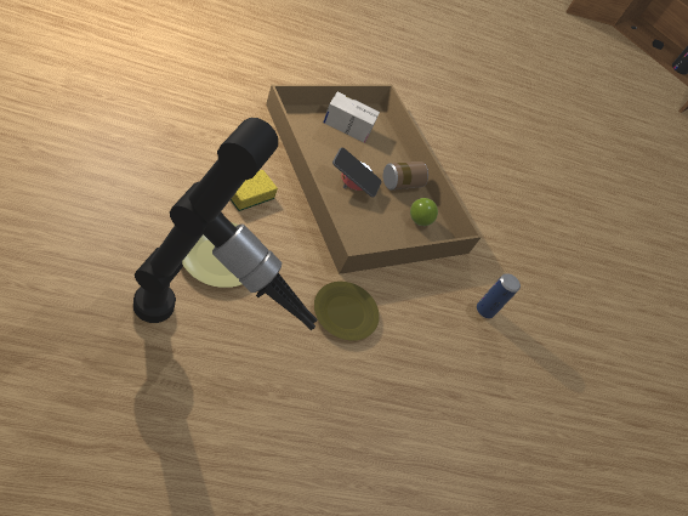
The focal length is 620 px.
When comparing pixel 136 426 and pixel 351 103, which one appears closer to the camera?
pixel 136 426

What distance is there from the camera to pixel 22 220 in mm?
1338

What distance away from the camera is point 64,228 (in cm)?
135.7

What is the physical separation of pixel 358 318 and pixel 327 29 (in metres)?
1.15

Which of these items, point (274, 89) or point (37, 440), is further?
point (274, 89)

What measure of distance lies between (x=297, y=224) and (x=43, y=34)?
34.61 inches

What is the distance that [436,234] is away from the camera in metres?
1.70

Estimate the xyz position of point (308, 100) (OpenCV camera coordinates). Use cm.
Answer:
(-10.4, -46.7, 183.6)

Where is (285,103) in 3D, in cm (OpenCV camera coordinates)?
(-17.0, -45.1, 181.4)

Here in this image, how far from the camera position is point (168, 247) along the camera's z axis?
1.11 m

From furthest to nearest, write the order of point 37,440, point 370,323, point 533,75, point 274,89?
1. point 533,75
2. point 274,89
3. point 370,323
4. point 37,440

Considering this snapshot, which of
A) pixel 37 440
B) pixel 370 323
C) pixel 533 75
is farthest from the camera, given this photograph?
pixel 533 75

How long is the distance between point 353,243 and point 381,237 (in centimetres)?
8.7

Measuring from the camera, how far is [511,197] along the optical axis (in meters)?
1.90

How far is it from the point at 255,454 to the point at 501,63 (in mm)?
1783

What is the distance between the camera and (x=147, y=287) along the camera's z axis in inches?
47.30

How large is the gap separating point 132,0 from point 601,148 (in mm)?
1649

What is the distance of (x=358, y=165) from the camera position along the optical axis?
1.67 m

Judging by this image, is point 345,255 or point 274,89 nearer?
point 345,255

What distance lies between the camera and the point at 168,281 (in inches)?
46.94

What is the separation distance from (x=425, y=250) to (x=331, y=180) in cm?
32.8

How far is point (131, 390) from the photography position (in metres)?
1.20

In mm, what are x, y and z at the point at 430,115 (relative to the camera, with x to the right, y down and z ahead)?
(281, -462, 2014)
